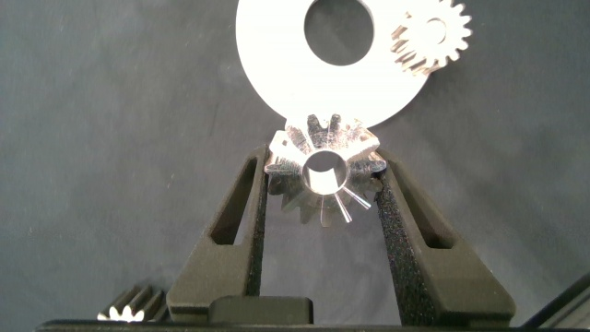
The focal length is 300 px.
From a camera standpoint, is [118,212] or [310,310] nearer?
[310,310]

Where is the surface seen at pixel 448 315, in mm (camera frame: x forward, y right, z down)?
(63, 33, 32)

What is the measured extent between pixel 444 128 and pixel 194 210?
19.7cm

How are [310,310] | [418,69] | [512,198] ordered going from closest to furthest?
1. [310,310]
2. [418,69]
3. [512,198]

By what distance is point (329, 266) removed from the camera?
232 mm

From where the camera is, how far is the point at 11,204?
223 millimetres

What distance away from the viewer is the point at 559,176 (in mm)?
230

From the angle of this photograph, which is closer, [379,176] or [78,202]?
[379,176]

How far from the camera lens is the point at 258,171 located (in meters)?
0.101

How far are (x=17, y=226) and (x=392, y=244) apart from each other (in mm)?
274

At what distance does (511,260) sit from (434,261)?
22.2cm

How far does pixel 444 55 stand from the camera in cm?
18.2

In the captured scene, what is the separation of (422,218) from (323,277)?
0.526 ft

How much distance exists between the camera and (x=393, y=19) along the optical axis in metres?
0.205

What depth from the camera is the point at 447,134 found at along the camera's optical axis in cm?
22.3

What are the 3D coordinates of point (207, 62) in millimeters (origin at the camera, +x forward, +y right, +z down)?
(213, -62, -74)

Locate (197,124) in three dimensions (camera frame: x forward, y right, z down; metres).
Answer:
(0.217, -0.071, -0.029)

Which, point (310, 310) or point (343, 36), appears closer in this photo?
point (310, 310)

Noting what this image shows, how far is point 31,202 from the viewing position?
22.3 cm

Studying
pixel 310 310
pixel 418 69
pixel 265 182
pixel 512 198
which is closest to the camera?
pixel 310 310

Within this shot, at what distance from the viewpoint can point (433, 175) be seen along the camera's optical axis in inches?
8.93

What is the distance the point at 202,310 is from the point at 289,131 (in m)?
0.060

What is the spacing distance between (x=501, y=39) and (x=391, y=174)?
192 mm
